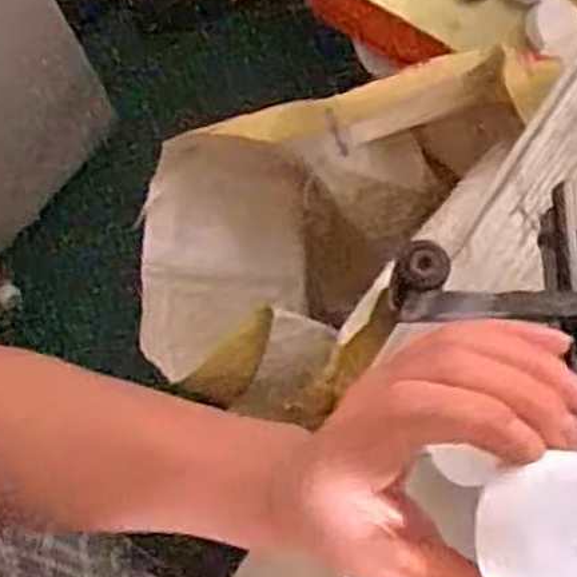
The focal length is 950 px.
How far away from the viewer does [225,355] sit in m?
0.581

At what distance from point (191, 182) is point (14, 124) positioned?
15.72 inches

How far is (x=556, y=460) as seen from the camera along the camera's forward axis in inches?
11.60

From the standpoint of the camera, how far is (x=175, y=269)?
635mm

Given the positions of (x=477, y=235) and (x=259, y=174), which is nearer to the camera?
(x=477, y=235)

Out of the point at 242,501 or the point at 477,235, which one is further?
the point at 477,235

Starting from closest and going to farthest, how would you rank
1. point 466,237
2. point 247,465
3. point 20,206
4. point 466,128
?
1. point 247,465
2. point 466,237
3. point 466,128
4. point 20,206

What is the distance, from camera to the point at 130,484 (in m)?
0.393

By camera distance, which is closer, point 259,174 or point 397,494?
point 397,494

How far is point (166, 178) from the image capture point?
0.621 metres

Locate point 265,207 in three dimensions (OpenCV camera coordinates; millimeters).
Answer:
(-16, -55, 650)

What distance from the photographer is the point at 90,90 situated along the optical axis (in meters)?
1.013

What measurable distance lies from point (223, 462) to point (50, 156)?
73.1 centimetres

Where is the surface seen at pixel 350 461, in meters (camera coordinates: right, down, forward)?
(0.020, 0.057, 0.313)

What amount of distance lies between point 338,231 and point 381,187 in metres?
0.073

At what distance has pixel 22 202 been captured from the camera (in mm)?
1070

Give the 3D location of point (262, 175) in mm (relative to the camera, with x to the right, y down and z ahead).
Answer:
(-18, -76, 644)

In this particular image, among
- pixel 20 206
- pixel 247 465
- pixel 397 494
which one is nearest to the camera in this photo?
pixel 397 494

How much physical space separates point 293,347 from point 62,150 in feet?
1.875

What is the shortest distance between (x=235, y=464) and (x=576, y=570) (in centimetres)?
14.4

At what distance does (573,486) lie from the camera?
0.972 ft

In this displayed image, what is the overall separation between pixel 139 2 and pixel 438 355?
1154 millimetres

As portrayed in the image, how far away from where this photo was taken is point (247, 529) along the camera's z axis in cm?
39.0
